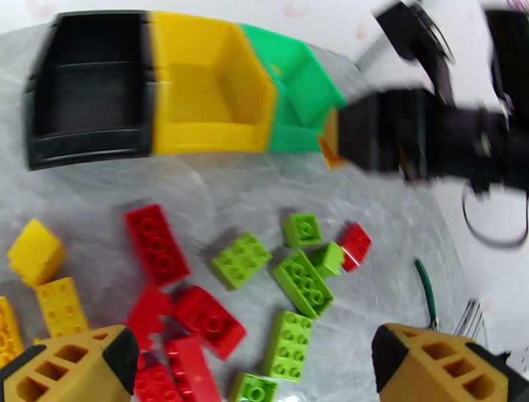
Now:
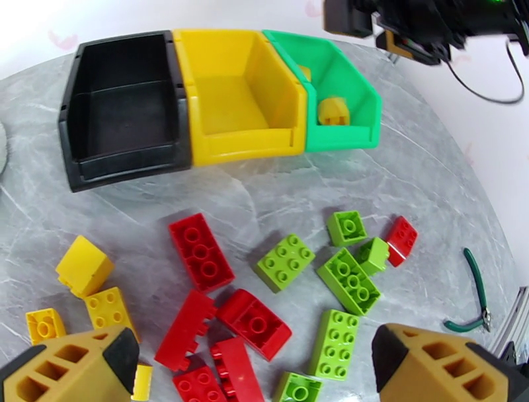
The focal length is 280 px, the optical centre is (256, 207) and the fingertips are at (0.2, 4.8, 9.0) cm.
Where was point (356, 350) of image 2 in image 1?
[309, 352]
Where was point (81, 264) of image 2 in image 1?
[33, 250]
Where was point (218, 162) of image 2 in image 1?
[180, 152]
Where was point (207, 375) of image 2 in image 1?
[163, 375]
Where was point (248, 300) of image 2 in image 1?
[203, 297]
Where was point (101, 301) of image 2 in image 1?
[53, 292]
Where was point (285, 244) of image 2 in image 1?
[242, 242]
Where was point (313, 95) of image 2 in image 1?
[282, 94]
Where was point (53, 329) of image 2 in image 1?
[4, 320]
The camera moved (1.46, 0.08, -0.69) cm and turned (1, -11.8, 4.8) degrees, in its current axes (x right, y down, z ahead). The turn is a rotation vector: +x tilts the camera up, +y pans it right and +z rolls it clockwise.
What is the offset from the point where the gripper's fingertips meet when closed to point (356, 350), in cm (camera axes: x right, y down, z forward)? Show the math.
Match in image 1: (309, 352)
Lens distortion: too large to triangulate
Estimated depth ≈ 23.4 cm
Right of the camera ≈ 9.9 cm
Down from the camera ≈ 14.1 cm
Offset = (right, down, depth) − fingertips = (9.9, 14.1, 23.4) − (0.2, 4.8, 9.0) = (9.7, 9.3, 14.4) cm
Would closing now pinch that exact spot? no
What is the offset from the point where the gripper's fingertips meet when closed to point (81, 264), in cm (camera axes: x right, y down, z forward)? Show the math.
Match in image 1: (33, 250)
Lens distortion: too large to triangulate
Estimated depth ≈ 18.1 cm
Right of the camera ≈ -13.7 cm
Down from the camera ≈ 4.4 cm
Offset = (right, down, depth) − fingertips = (-13.7, 4.4, 18.1) − (0.2, 4.8, 9.0) = (-13.9, -0.4, 9.1) cm
Would closing now pinch that exact spot? no
